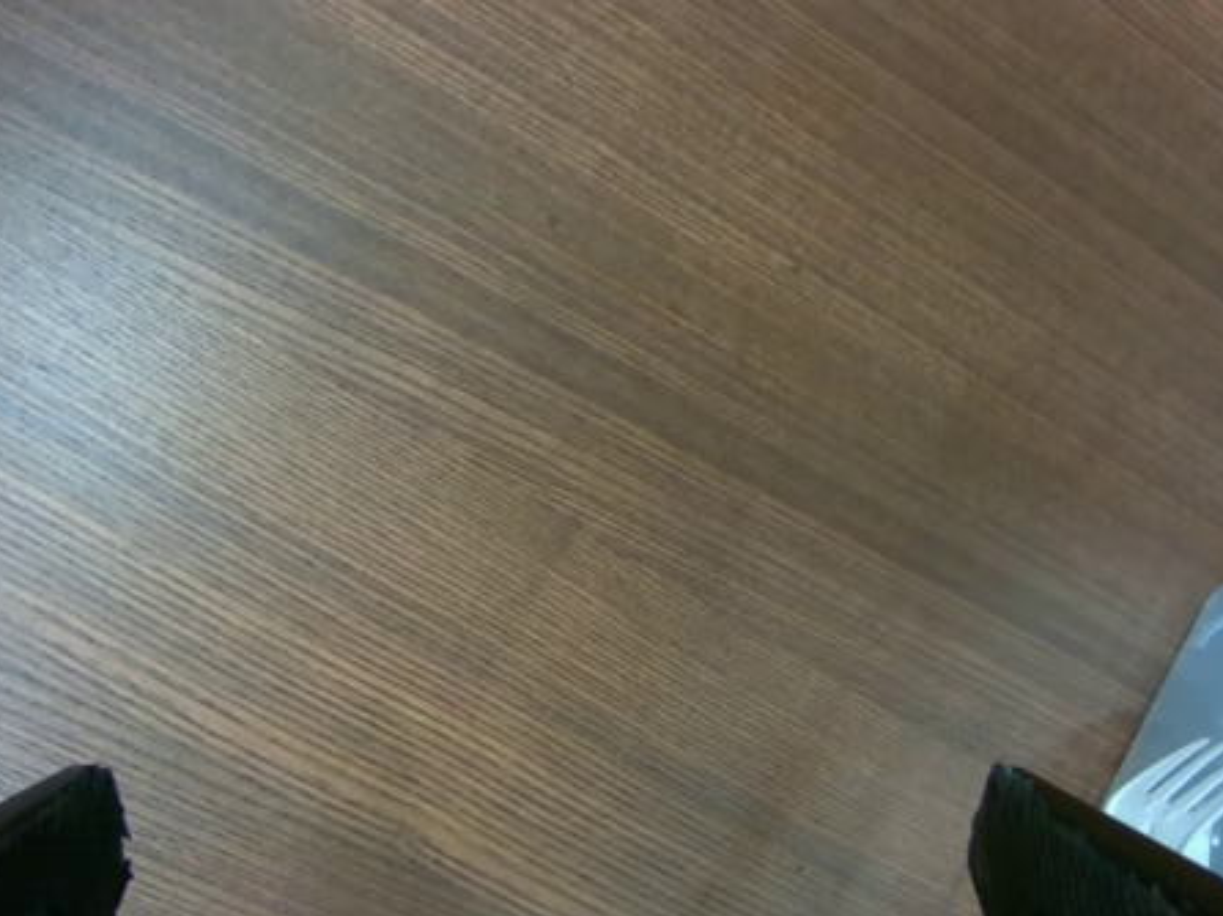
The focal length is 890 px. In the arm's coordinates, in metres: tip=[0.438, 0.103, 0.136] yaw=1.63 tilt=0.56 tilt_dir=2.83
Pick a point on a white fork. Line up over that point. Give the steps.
White fork: at (1169, 810)
Spot straight below the gripper: (425, 656)
Gap right in the image ≈ 0.245 m
Gap up in the image ≈ -0.056 m
Image right, in the arm's axes = (cos(yaw), sin(yaw)) = (cos(1.63), sin(1.63)) = (-0.059, 0.998)
Image up, in the arm's axes = (-sin(yaw), cos(yaw)) = (-0.998, -0.059)
Move = gap right · image right + gap up · image up = 0.245 · (-0.059, 0.998) + (-0.056) · (-0.998, -0.059) = (0.041, 0.248) m
New position = tip + move = (0.438, 0.103) + (0.041, 0.248) = (0.479, 0.351) m
Distance to move = √(0.041² + 0.248²) = 0.251 m
Lined up already (within 0.02 m)? 0.251 ≥ 0.02, so no
